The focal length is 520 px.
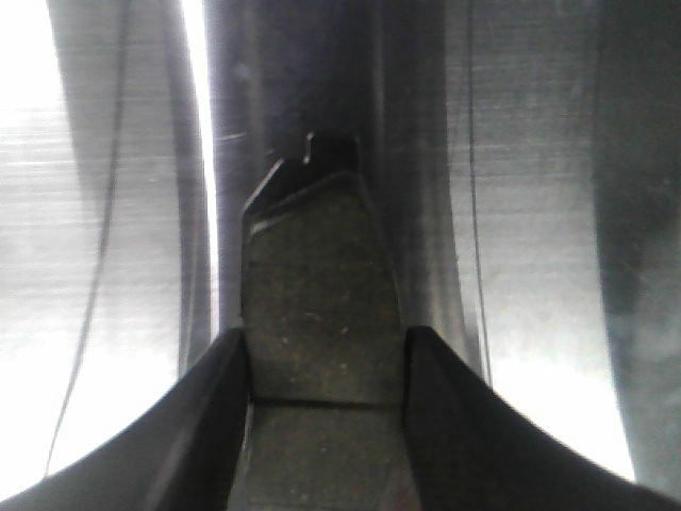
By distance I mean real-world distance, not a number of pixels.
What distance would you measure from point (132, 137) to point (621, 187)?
0.495ft

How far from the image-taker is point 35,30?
154 mm

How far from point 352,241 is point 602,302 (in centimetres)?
10.7

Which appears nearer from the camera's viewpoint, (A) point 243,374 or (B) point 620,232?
(A) point 243,374

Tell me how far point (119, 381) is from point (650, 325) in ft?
0.578

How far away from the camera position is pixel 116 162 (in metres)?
0.163

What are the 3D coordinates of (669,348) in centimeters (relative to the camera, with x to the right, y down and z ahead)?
(11.1, 3.8, 17.2)

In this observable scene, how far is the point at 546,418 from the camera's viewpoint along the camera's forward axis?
6.96 inches

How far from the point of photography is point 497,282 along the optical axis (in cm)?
16.9

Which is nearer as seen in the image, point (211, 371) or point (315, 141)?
point (211, 371)

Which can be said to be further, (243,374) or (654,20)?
(654,20)

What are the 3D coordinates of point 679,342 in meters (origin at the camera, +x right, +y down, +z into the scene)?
(0.114, 0.035, 0.171)

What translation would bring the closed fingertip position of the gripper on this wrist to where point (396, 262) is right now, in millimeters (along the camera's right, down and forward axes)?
(22, -21, 46)

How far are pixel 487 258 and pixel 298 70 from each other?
8.2cm

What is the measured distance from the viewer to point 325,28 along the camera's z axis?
15.1 centimetres

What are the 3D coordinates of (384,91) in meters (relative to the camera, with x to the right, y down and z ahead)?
(0.017, -0.042, 0.156)

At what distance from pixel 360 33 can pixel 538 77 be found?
5.4cm

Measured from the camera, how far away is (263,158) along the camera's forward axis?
0.161 meters

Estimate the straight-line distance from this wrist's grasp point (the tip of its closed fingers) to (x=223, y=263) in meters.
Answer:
0.062

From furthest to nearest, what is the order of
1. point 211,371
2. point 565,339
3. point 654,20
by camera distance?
1. point 565,339
2. point 654,20
3. point 211,371

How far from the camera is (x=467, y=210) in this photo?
0.539 feet

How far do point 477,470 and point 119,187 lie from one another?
0.134 metres

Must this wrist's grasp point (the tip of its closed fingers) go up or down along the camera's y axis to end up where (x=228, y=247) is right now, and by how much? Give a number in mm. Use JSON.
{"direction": "up", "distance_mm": 25}

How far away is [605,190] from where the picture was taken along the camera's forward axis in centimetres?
16.3

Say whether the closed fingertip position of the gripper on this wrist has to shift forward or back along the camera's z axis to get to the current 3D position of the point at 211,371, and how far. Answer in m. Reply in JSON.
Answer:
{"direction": "back", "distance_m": 0.026}

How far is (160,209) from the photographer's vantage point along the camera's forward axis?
166 millimetres

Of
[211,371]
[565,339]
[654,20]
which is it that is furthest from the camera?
[565,339]
